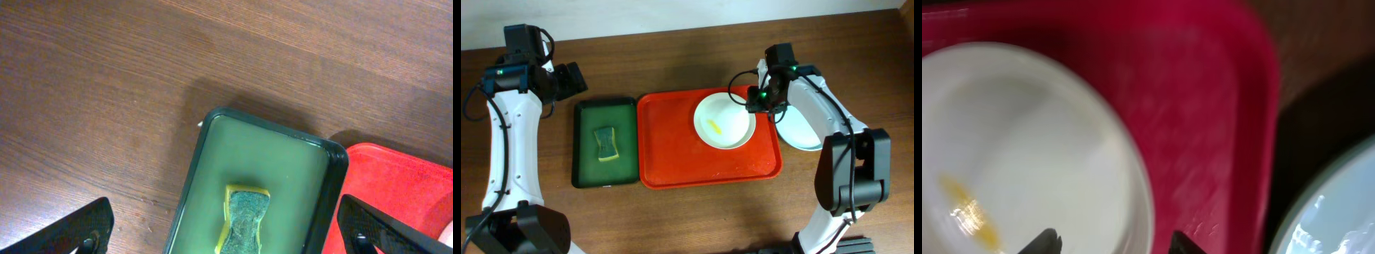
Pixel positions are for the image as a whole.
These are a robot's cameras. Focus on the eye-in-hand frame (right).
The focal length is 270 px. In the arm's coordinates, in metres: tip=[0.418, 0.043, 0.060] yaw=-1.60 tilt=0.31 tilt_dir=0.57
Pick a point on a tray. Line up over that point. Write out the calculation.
Tray: at (1205, 123)
Spot straight below the gripper: (1131, 187)
Gap right in the image ≈ 0.040 m
Gap up in the image ≈ 0.038 m
Image right, in the arm's axes = (cos(yaw), sin(yaw)) = (cos(-1.60), sin(-1.60)) = (-0.029, -1.000)
Image up, in the arm's axes = (-sin(yaw), cos(yaw)) = (1.000, -0.029)
Move = gap right × image right + gap up × image up = 0.040 × (-0.029, -1.000) + 0.038 × (1.000, -0.029) = (0.037, -0.041) m
New position = tip + move = (0.418, 0.043) + (0.037, -0.041) = (0.455, 0.002) m
Distance to move = √(0.037² + (-0.041)²) = 0.055 m
Lined up already (within 0.02 m)? 0.055 ≥ 0.02, so no
